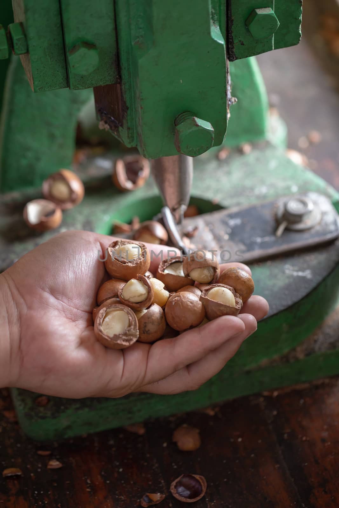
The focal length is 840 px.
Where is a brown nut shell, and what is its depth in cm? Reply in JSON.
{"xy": [117, 337], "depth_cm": 43.9}
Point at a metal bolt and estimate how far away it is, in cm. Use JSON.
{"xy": [193, 135], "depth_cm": 40.2}
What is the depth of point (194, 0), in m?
0.386
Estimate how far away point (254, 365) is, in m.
0.521
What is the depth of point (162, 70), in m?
0.397
